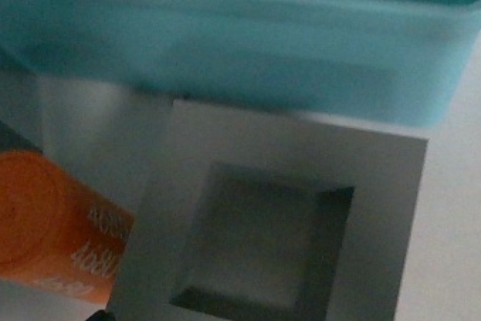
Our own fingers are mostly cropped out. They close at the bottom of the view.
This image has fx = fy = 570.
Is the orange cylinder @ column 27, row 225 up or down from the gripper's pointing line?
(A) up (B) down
B
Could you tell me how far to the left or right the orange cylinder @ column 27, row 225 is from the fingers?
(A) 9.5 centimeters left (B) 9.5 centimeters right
A
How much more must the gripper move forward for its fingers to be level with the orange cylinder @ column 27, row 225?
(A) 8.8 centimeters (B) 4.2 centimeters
A
